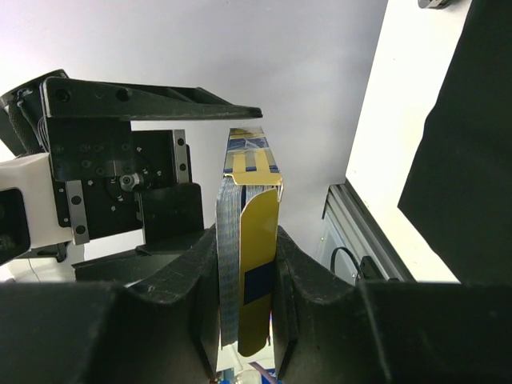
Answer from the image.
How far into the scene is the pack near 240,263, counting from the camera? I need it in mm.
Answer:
It's roughly 106 mm from the lens.
